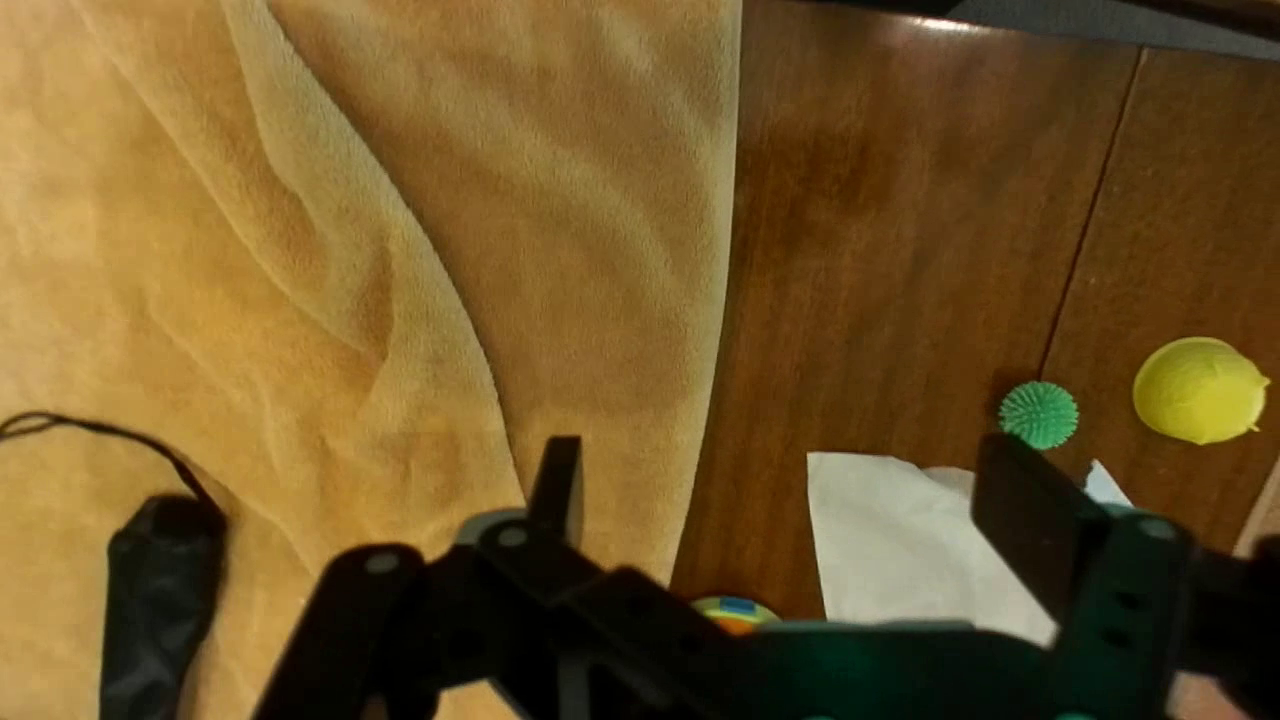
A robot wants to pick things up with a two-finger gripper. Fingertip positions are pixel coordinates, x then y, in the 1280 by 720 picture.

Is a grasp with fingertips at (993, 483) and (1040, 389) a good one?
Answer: No

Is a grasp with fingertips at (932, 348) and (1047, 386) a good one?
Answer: No

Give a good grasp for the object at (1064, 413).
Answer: [[993, 438], [1068, 368]]

